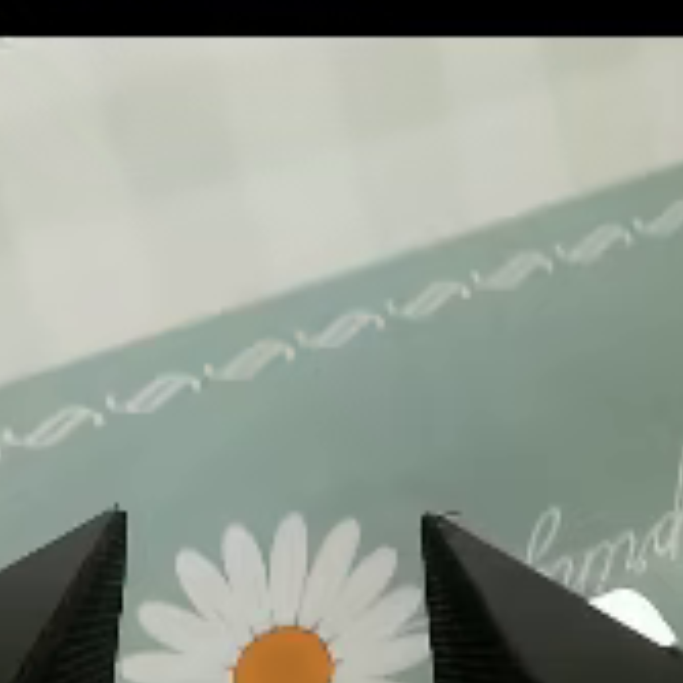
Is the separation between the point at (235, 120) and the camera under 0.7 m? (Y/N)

Y

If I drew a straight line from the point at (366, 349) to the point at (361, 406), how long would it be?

0.020 m

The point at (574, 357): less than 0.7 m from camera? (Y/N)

Y

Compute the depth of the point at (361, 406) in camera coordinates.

0.349 m

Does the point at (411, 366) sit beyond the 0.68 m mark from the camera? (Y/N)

N

